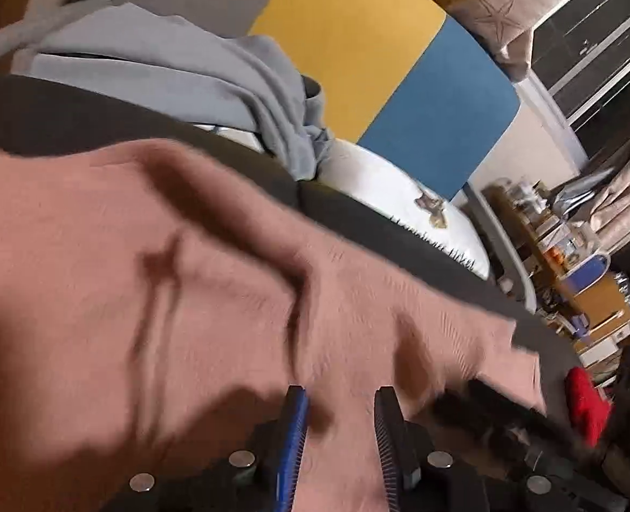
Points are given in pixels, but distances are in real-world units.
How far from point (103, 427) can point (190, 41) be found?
0.63m

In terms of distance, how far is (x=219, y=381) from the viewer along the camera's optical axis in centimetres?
13.1

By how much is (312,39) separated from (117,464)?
2.669 feet

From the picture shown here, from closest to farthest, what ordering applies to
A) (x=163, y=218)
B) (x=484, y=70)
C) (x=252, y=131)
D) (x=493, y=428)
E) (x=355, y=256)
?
1. (x=493, y=428)
2. (x=163, y=218)
3. (x=355, y=256)
4. (x=252, y=131)
5. (x=484, y=70)

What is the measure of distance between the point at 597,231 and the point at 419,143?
3.792 feet

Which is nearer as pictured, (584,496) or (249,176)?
(584,496)

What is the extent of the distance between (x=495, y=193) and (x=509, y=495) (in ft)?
4.76

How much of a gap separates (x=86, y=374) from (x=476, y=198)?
1008mm

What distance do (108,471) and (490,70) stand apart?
1.07m

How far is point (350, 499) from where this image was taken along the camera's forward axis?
4.85 inches

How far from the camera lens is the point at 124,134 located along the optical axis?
0.765ft

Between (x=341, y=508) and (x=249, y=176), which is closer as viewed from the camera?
(x=341, y=508)

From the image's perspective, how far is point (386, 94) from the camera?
2.492 feet

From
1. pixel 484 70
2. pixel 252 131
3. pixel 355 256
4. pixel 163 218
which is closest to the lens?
pixel 163 218

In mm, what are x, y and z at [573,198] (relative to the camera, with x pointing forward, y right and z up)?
(1211, 1200, 324)

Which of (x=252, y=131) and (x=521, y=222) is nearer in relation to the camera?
(x=252, y=131)

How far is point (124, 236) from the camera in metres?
0.15

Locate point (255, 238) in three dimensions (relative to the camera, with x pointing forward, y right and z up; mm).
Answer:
(173, -31, 10)

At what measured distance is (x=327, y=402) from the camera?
149 millimetres

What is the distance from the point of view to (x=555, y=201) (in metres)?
1.25

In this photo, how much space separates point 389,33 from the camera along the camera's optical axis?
0.67m

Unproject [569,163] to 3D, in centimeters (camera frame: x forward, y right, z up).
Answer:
(120.2, 118.1, 49.9)

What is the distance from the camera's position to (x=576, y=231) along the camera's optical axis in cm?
115.7
